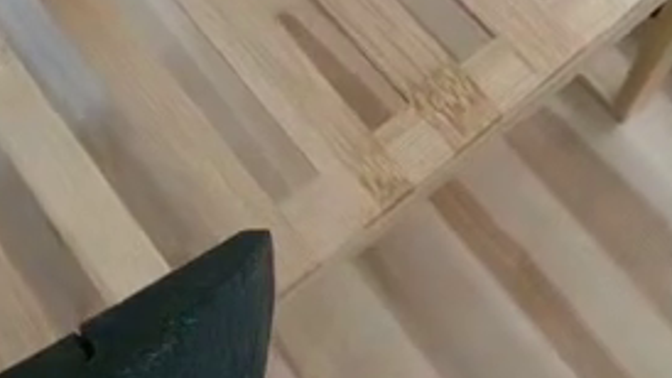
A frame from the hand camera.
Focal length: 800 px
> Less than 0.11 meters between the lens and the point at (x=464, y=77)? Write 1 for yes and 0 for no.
0
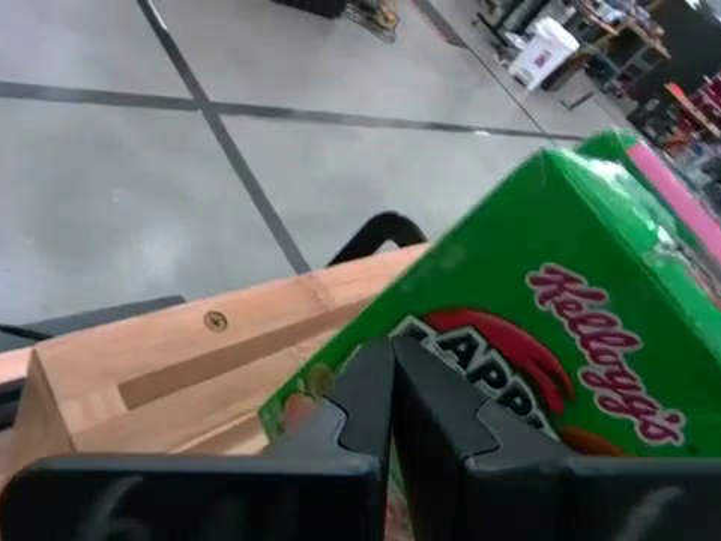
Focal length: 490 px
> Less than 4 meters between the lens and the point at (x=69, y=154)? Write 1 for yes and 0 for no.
1
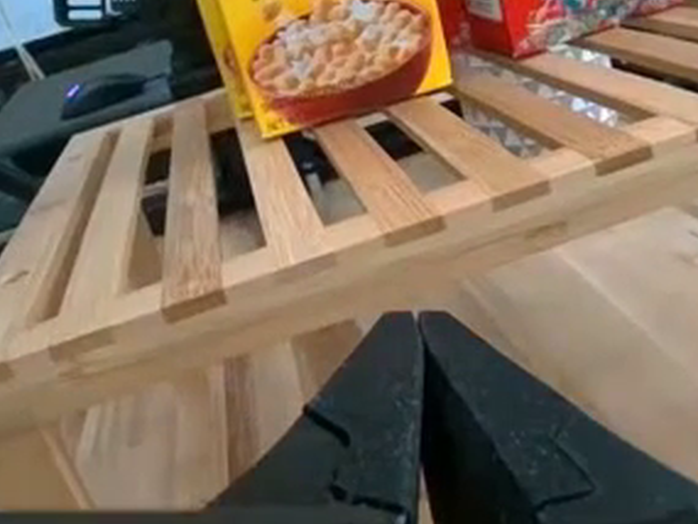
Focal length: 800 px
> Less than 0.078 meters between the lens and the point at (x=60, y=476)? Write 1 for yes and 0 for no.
0
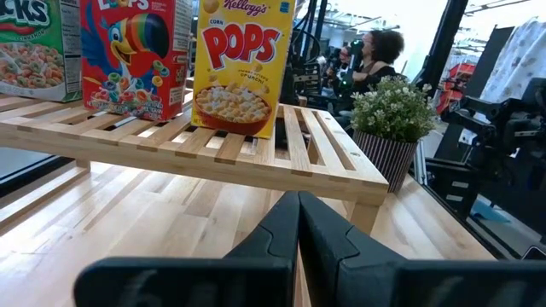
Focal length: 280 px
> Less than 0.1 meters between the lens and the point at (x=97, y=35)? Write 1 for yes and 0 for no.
0
